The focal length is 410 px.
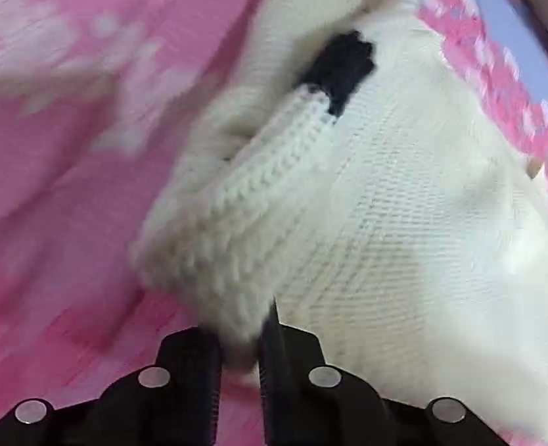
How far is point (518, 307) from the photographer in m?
0.270

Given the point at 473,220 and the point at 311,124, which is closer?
the point at 311,124

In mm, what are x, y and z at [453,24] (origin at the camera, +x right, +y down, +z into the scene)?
(185, -193, 343)

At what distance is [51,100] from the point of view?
16.0 cm

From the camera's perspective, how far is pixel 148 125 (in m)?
0.183

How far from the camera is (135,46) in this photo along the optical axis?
18.2 centimetres

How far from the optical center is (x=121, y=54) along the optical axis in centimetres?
17.8

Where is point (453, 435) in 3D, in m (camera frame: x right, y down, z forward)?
(0.035, 0.040, 0.064)

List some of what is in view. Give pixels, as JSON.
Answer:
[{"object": "cream knit sweater", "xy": [424, 189]}]

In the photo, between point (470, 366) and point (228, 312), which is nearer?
point (228, 312)

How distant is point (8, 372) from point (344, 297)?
0.155 meters

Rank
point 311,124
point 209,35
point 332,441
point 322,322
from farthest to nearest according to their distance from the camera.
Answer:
point 209,35
point 322,322
point 311,124
point 332,441

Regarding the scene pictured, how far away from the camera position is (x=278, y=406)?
75 mm

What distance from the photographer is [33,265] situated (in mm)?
151

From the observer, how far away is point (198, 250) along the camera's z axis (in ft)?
0.368

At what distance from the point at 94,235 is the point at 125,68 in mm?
83

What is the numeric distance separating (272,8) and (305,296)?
5.77 inches

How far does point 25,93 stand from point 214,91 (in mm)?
96
